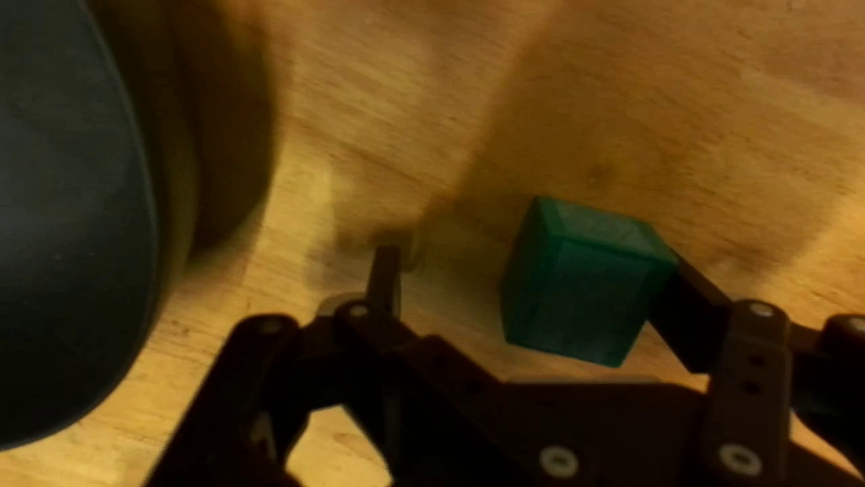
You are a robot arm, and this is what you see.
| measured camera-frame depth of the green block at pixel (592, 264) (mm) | 130 |
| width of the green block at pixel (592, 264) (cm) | 4.2 |
